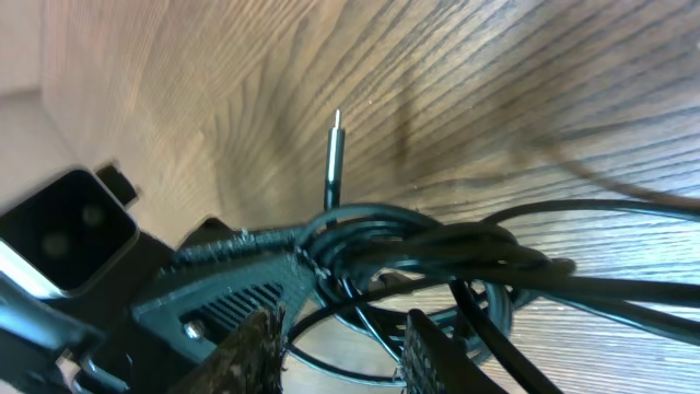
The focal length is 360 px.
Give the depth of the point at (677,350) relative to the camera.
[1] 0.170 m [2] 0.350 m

1

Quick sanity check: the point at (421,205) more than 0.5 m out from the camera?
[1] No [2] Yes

1

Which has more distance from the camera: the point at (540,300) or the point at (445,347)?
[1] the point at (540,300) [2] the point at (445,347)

1

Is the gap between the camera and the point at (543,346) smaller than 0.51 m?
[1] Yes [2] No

1

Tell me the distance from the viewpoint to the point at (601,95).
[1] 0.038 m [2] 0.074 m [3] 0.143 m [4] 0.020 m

3

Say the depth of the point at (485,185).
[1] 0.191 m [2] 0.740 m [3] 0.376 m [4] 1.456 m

1

